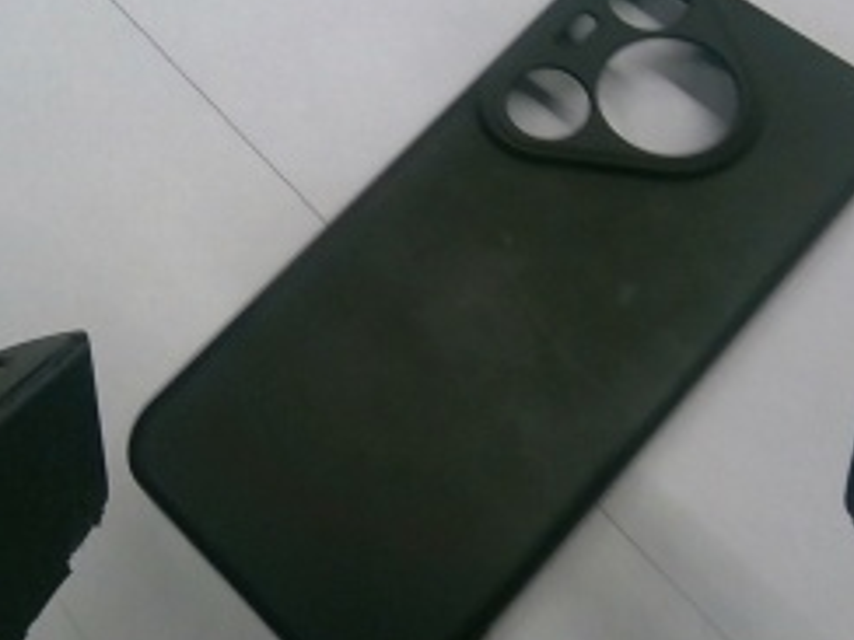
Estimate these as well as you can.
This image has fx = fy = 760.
Before I go further, how long is the black phone case?

Best guess, 165mm.

open gripper how much for the black phone case?

Close to 75mm.

What depth would a depth sensor at the camera report for the black phone case?

I'd estimate 145mm.

